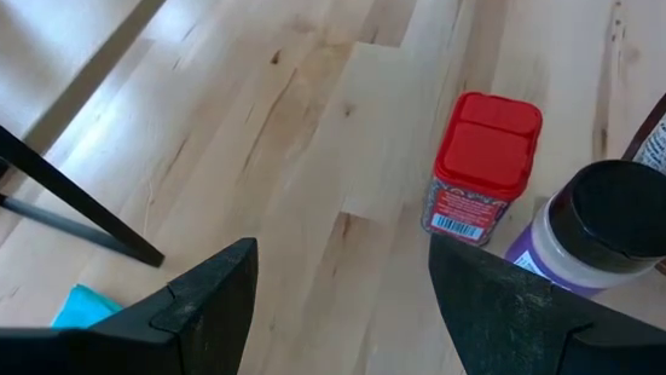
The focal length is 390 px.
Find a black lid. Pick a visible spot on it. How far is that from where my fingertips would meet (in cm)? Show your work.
Where the fingertips would meet: pixel (339, 254), depth ~ 11.0 cm
Black lid: pixel (619, 207), depth ~ 15.6 cm
Forward = object depth - fingertip depth = 15.6 - 11.0 = 4.6 cm
Right of the fingertips ~ 11.7 cm
Down from the fingertips ~ -1.0 cm
Total distance = sqrt(forward**2 + right**2 + down**2) = sqrt(4.6**2 + 11.7**2 + (-1.0)**2) = 12.6 cm
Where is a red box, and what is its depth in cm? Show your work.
Position in the image: (485, 157)
Opposite edges: (438, 155), (527, 181)
Size in pixels = sqrt((527 - 438)**2 + (181 - 155)**2) = 93 px
Real size ~ 4.6 cm
Distance from the camera = focal length * real size / size in pixels = 390 * 4.6 / 93 = 19.3 cm
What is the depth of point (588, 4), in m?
0.364
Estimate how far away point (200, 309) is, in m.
0.067
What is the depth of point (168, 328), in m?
0.060
